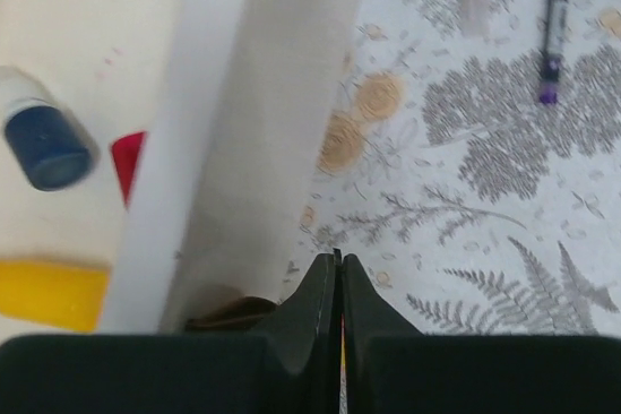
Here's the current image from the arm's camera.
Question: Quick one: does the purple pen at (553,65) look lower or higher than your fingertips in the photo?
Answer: Higher

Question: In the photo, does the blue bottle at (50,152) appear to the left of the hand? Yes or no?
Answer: Yes

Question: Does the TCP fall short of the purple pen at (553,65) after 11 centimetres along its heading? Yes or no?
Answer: Yes

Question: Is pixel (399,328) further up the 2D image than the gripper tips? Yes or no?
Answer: No

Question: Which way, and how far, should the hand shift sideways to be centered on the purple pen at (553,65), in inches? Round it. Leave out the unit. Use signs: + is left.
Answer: -5

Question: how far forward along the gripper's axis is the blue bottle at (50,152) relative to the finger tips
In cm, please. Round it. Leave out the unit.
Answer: 4

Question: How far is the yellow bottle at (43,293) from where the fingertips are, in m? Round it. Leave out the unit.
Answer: 0.11

